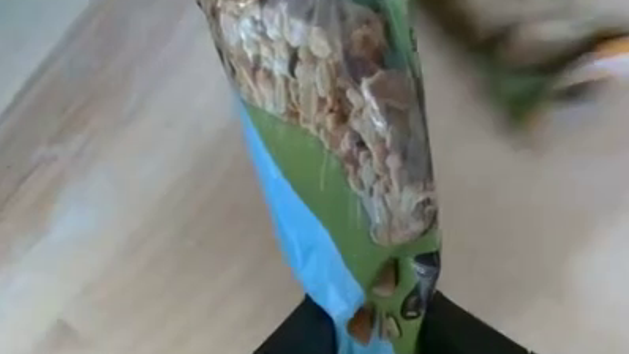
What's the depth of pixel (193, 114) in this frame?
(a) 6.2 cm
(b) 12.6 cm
(b) 12.6 cm
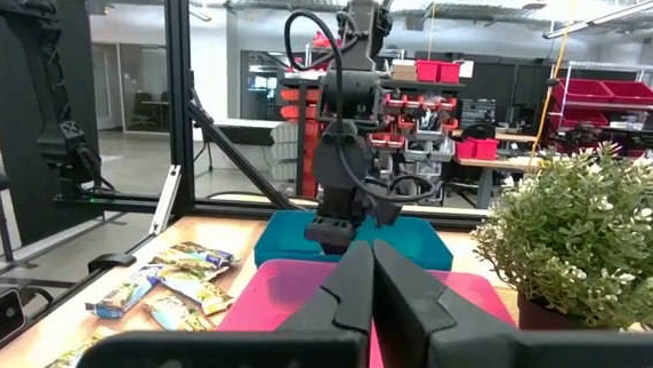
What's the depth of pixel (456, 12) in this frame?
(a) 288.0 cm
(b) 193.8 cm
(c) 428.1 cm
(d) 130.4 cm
(c) 428.1 cm
